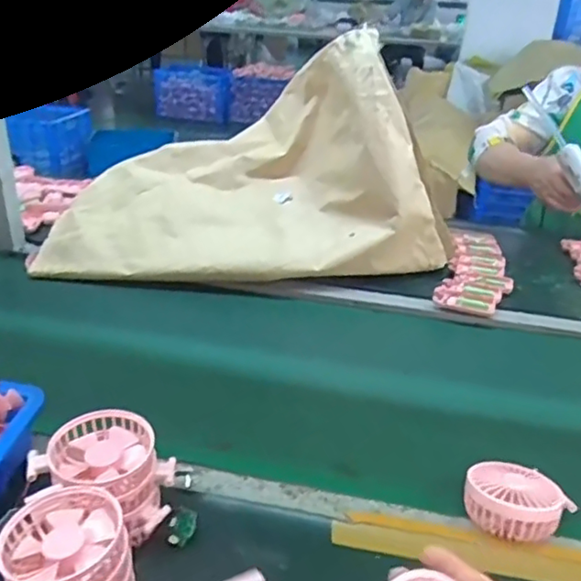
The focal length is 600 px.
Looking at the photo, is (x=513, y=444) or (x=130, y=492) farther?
(x=513, y=444)

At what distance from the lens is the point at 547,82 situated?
4.224ft

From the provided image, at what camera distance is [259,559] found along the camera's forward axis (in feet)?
1.81

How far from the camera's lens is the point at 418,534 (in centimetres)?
57.0

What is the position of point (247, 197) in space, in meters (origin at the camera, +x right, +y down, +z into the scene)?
(-0.076, -0.166, 1.079)

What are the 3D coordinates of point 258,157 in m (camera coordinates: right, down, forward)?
(-0.059, -0.249, 1.128)

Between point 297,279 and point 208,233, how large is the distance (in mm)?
178

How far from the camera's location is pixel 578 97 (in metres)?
1.21

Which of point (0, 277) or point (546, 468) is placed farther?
point (0, 277)

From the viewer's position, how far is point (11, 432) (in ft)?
1.89

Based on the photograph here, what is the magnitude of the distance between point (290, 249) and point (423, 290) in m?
0.23

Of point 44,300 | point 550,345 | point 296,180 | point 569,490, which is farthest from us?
point 296,180

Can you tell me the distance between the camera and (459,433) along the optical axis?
2.401ft

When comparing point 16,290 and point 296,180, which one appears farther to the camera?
point 296,180

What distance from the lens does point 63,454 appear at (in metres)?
0.54

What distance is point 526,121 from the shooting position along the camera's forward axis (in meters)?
1.27

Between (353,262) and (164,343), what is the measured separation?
33.9 centimetres

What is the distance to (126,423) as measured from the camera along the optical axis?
1.852 feet

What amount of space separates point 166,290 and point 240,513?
440 millimetres

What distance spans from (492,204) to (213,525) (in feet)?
7.67

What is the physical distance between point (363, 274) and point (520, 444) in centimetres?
40.2

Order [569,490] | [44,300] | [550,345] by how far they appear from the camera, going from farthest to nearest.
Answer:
[44,300] → [550,345] → [569,490]

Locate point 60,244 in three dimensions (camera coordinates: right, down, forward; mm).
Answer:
(-394, -79, 1036)
